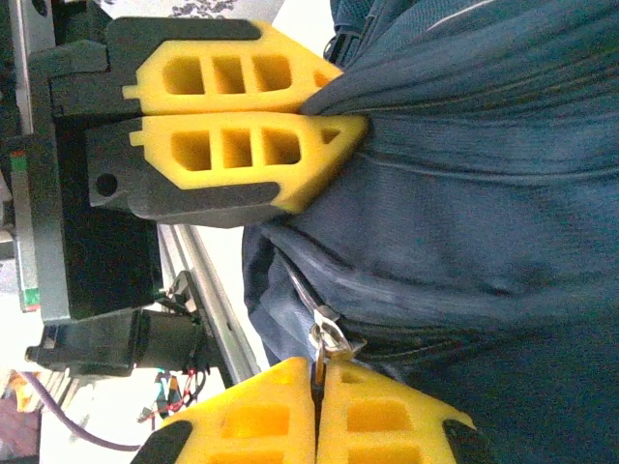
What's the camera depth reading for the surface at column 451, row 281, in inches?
3.1 inches

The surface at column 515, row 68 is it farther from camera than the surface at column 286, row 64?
No

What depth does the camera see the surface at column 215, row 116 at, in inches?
3.9 inches

